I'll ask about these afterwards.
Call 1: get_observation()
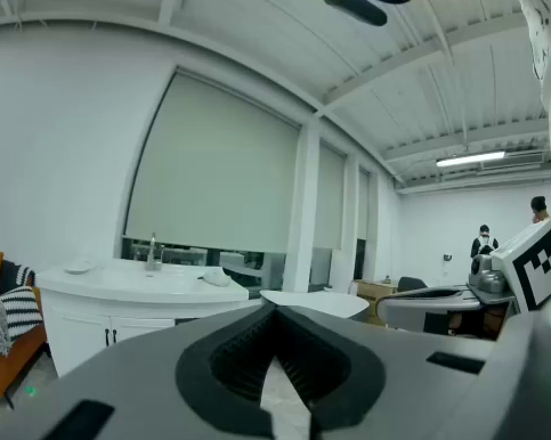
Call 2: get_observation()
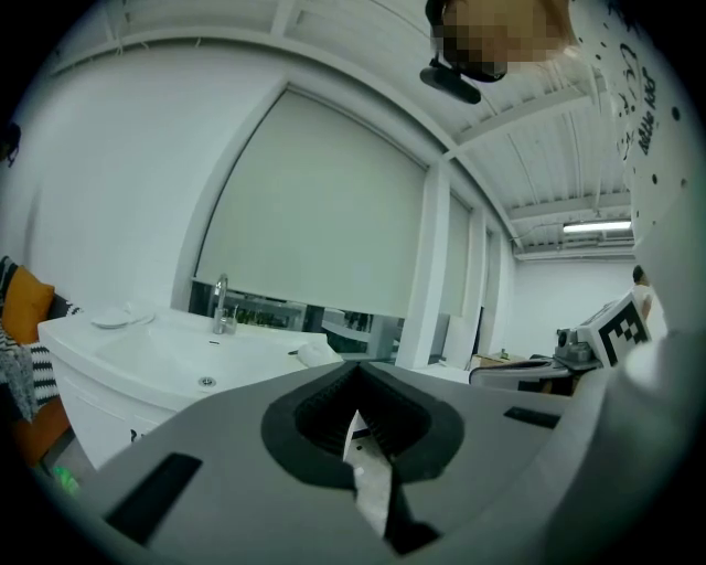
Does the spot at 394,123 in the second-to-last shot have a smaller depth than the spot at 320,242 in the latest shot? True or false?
false
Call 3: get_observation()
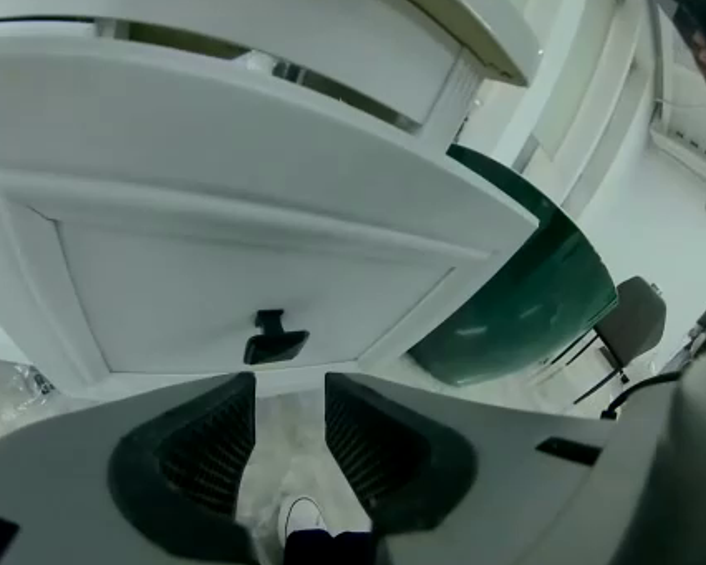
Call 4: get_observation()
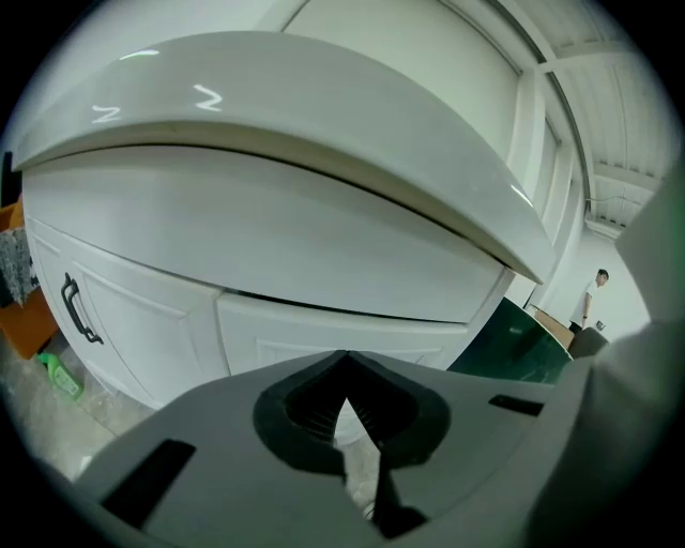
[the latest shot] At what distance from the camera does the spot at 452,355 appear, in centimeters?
21
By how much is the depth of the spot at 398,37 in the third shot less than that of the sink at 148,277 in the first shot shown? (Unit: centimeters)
71
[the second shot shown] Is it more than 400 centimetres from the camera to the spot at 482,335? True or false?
false
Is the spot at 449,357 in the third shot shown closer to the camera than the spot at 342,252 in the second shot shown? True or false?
true
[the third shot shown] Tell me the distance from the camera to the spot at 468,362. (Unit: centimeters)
81
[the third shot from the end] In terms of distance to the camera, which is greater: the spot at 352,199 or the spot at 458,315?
spot at 458,315
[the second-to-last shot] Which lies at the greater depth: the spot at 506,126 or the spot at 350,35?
spot at 506,126
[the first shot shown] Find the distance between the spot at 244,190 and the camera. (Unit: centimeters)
160
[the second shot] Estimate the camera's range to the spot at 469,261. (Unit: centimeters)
196
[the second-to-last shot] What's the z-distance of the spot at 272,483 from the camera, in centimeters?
46
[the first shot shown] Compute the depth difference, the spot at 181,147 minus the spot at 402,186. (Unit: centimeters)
-244
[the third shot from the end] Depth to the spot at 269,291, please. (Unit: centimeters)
89
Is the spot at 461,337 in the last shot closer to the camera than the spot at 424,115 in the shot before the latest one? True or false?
true
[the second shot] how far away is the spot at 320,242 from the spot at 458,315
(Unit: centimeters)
187
